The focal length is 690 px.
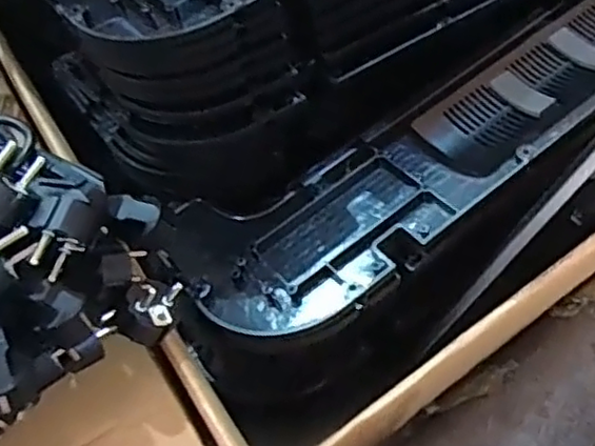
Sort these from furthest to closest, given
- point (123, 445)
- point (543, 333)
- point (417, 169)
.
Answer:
point (543, 333), point (417, 169), point (123, 445)

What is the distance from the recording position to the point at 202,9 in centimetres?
45.9

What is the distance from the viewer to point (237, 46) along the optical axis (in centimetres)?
45.6

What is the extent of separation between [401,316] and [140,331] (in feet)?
0.67

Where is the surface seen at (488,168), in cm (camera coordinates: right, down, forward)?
(14.0, -4.0, 50.2)

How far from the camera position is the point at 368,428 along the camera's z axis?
0.45 metres

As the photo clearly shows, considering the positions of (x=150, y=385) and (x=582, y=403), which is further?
(x=582, y=403)

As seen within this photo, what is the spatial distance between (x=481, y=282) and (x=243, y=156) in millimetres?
209

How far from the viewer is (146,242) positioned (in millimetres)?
466

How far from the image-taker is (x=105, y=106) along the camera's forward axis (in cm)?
52.4

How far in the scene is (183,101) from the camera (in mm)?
468

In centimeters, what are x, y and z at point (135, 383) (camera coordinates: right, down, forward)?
(-10.8, 10.7, 47.4)

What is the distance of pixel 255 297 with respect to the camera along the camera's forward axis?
1.548ft

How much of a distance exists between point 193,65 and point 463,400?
32.8cm

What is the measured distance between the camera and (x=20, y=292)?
369 mm

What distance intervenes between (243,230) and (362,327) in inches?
4.47

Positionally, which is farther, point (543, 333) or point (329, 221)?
point (543, 333)

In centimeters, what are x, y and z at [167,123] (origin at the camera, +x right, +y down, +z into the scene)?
(-9.1, -7.0, 48.9)

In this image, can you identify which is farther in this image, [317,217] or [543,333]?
[543,333]

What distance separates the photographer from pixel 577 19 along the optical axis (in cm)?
57.4

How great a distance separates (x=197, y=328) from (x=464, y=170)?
23.9 cm

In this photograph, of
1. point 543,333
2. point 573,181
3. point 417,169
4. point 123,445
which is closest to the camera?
point 573,181

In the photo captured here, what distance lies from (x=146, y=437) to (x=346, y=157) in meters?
0.24
